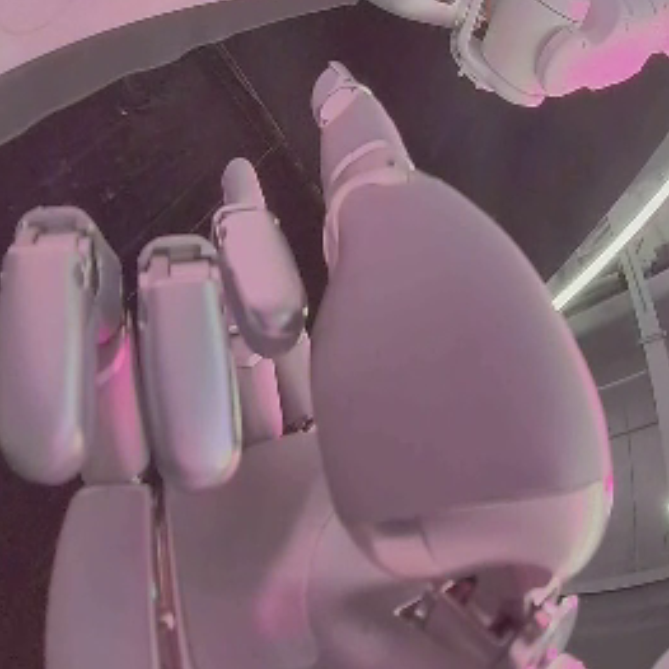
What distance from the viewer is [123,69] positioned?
238 millimetres

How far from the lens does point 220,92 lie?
750 mm

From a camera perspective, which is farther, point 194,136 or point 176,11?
point 194,136

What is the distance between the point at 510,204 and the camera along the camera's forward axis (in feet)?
3.408

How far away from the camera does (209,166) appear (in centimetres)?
75.6

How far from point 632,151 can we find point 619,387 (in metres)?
1.977

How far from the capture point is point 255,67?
31.20 inches

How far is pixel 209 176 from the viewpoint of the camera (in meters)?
0.757

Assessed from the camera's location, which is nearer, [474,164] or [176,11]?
[176,11]

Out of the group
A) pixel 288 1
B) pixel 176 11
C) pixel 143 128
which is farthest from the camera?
pixel 143 128

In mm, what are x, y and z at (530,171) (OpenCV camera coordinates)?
(665, -408, 981)

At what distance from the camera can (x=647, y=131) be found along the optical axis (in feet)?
2.909

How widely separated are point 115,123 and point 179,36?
46.9 centimetres

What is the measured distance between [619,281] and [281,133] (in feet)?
10.081

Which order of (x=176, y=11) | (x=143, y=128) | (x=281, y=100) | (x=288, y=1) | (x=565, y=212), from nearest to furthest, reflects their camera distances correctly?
(x=176, y=11), (x=288, y=1), (x=143, y=128), (x=281, y=100), (x=565, y=212)

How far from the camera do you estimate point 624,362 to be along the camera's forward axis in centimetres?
223.3

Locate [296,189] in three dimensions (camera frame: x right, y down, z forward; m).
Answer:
(-0.105, -0.310, 0.885)

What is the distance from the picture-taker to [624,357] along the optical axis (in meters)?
2.246

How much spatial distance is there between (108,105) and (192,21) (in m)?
0.485

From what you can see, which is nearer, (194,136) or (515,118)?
(194,136)

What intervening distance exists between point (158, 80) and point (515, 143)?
1.052m

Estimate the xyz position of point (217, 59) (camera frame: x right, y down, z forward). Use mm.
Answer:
(-313, -551, 729)

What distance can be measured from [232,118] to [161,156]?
0.212 meters
